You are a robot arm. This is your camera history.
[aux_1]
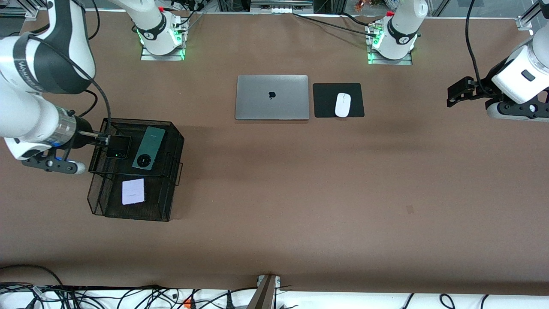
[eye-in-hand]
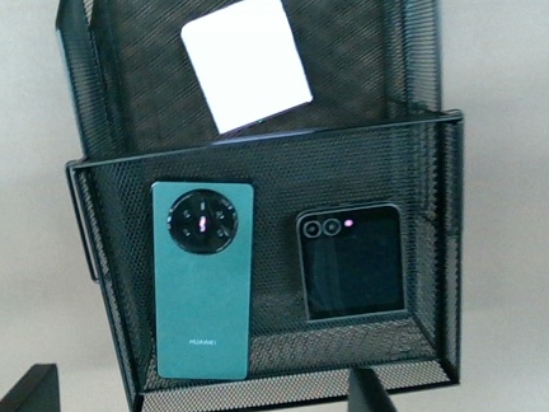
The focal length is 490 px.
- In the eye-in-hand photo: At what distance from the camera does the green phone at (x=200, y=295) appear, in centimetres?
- approximately 35.0 cm
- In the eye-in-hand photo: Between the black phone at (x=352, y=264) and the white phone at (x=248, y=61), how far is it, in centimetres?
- approximately 16.3 cm
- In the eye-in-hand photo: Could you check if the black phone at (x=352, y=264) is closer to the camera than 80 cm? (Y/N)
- Y
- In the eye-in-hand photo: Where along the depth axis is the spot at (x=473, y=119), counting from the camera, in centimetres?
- approximately 46.8 cm
